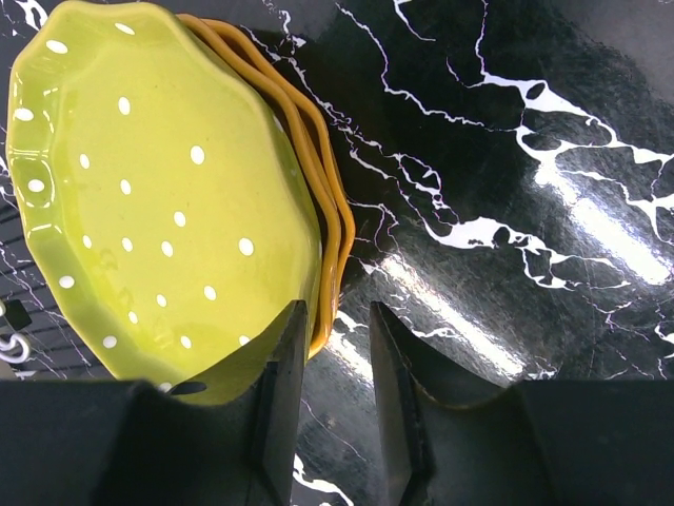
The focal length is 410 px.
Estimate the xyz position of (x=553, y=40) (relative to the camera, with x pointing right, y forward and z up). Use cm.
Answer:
(8.0, 15.3, 8.1)

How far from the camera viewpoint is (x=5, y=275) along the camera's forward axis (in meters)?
0.346

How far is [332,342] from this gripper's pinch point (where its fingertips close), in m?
0.101

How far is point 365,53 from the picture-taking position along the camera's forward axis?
0.178 meters

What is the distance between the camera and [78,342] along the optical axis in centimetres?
34.3

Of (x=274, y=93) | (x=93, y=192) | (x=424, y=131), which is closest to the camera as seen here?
(x=274, y=93)

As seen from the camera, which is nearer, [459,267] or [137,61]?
[137,61]

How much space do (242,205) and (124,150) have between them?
0.231 feet

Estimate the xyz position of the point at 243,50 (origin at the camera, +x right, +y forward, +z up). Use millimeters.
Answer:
(-41, 172, 87)

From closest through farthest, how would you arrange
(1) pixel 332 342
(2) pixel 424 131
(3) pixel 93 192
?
(2) pixel 424 131, (3) pixel 93 192, (1) pixel 332 342

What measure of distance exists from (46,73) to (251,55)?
3.66 inches

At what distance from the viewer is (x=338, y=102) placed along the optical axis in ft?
0.626

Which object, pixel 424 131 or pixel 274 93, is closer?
pixel 274 93

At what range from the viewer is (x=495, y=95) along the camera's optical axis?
16.7cm

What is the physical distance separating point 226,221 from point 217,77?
0.055m

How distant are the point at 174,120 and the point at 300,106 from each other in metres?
0.051

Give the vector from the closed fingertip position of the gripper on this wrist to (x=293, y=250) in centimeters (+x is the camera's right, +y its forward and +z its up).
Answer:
(-1.6, 0.6, 2.2)

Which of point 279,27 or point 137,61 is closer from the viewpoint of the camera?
point 137,61

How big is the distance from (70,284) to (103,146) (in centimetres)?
8.7

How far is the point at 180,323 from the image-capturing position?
0.713ft

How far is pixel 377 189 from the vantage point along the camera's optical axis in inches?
7.86

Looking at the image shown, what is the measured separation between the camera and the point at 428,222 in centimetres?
19.7

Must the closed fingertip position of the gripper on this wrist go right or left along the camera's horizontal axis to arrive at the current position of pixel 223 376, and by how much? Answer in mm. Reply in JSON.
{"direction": "left", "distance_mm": 21}

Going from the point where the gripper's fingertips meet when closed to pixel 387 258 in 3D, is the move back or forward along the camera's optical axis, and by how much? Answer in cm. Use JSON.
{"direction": "forward", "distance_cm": 6.2}

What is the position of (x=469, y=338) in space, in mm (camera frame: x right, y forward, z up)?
(66, 212, -42)

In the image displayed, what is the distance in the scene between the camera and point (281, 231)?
0.509 ft

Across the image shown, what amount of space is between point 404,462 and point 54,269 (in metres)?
0.227
